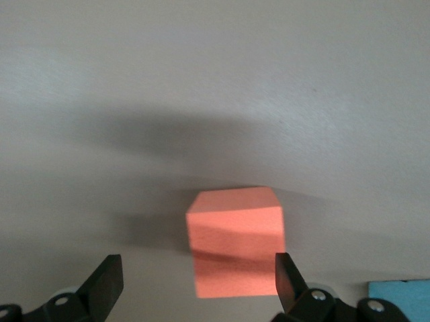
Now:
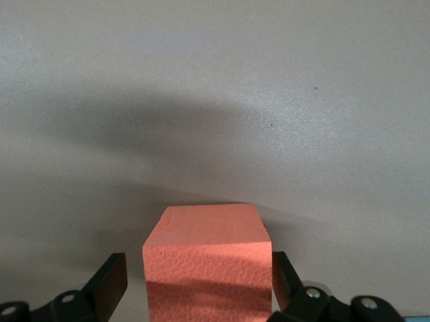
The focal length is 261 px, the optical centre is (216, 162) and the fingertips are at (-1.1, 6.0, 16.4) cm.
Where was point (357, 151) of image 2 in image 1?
[354, 140]
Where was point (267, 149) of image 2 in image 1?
[277, 141]
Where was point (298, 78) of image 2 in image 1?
[300, 82]
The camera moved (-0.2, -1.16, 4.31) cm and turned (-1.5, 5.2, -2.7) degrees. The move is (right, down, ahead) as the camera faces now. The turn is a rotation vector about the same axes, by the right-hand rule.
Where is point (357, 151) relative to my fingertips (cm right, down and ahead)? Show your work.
In image 1: (354, 140)
Lens distortion: small
Corrected for the turn = (354, 140) rotated by (1.5, -5.2, 2.7) degrees = (326, 140)
Parallax in x = 326 - 357 = -31 px
Pixels from centre = 326 - 216 = 110 px
Depth = (focal length * move right - pixels from centre * move ahead) / parallax = (261 * (-0.2) - 110 * 4.31) / (-31) = (-52.2 - 474.1) / (-31) = -526.3 / (-31) = 17.0 cm
Right of the camera = (x - centre x) * depth / focal length = (357 - 216) * 17.0 / 261 = 9.2 cm
Down from the camera = (y - centre y) * depth / focal length = (151 - 162) * 17.0 / 261 = -0.7 cm
From the fingertips = (right, down, depth) - fingertips = (9.2, -0.7, 17.0) - (-1.1, 6.0, 16.4) = (10.3, -6.7, 0.6) cm
Would the fingertips close on that exact spot? no
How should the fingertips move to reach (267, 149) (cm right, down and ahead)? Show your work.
In image 1: (277, 141)
Lens distortion: small
Corrected for the turn = (277, 141) rotated by (1.5, -5.2, 2.7) degrees = (254, 137)
Parallax in x = 254 - 267 = -13 px
Pixels from centre = 254 - 216 = 38 px
Depth = (focal length * move right - pixels from centre * move ahead) / parallax = (261 * (-0.2) - 38 * 4.31) / (-13) = (-52.2 - 163.78) / (-13) = -215.98 / (-13) = 16.6 cm
Right of the camera = (x - centre x) * depth / focal length = (267 - 216) * 16.6 / 261 = 3.2 cm
Down from the camera = (y - centre y) * depth / focal length = (149 - 162) * 16.6 / 261 = -0.8 cm
From the fingertips = (right, down, depth) - fingertips = (3.2, -0.8, 16.6) - (-1.1, 6.0, 16.4) = (4.3, -6.8, 0.2) cm
Would the fingertips close on that exact spot? no
